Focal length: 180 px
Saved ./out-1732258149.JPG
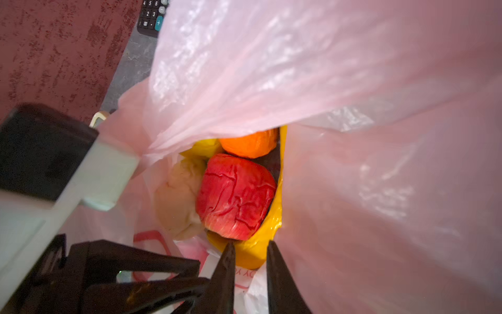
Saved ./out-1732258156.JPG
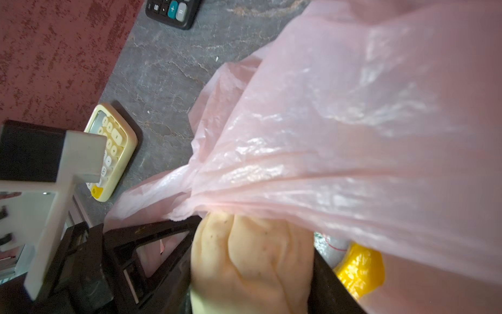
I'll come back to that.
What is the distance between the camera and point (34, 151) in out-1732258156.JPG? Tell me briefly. The depth is 10.2 cm.
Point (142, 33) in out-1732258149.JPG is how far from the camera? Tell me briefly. 34.7 cm, roughly.
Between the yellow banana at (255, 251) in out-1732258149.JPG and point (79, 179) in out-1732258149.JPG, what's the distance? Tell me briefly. approx 13.1 cm
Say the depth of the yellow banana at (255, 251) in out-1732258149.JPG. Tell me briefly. The depth is 15.4 cm.
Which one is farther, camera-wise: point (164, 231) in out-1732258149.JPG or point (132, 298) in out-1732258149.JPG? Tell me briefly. That's point (164, 231) in out-1732258149.JPG.
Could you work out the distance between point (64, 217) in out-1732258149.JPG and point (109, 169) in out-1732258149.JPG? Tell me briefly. I'd say 2.3 cm.
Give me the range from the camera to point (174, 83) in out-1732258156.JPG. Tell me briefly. It's roughly 27.7 cm from the lens.
